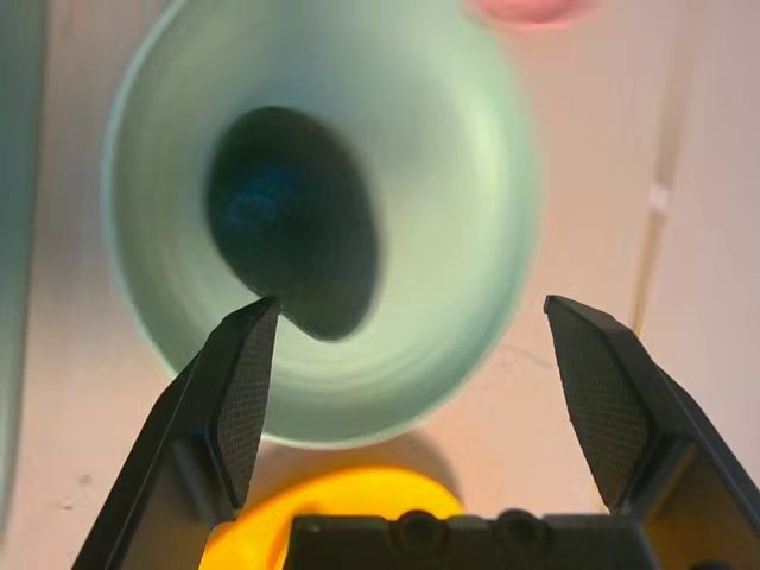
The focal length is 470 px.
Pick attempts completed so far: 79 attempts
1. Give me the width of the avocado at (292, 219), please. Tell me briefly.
2.6 inches wide.
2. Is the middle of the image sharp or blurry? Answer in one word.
Blurry
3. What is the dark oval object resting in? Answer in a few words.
A pale green dish
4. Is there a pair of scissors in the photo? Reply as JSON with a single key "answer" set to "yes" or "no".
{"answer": "no"}
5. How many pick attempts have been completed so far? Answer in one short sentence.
79 pick attempts have been completed so far.
